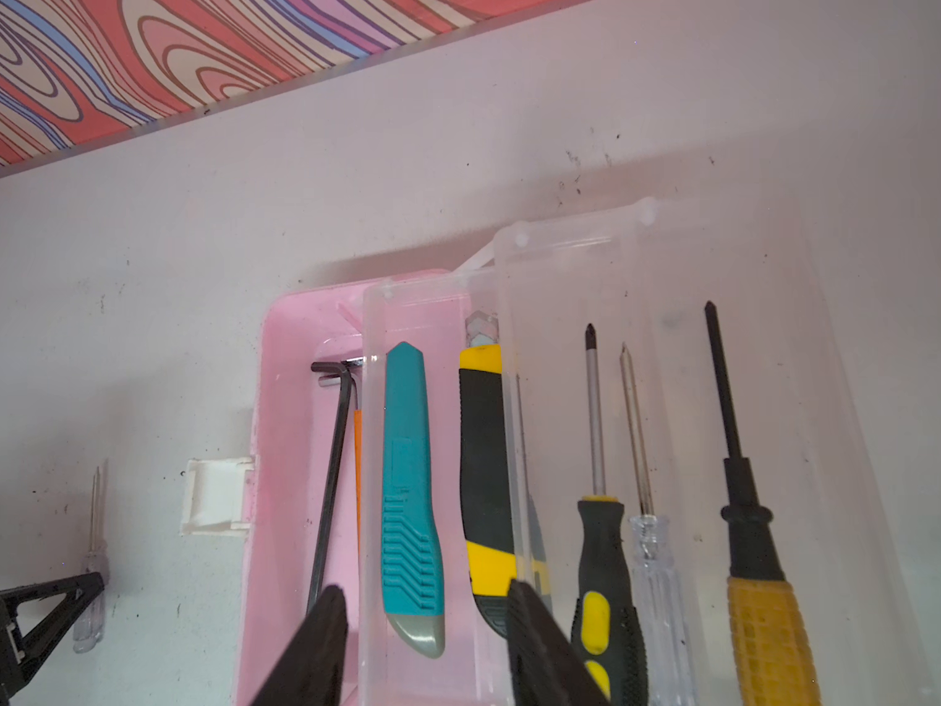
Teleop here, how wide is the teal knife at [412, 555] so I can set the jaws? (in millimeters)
28 mm or so.
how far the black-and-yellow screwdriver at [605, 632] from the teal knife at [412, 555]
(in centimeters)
Just about 10.0 cm.
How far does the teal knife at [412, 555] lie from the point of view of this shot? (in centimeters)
Looks like 22.1 cm.
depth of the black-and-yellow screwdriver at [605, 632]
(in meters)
The black-and-yellow screwdriver at [605, 632] sits about 0.153 m away.
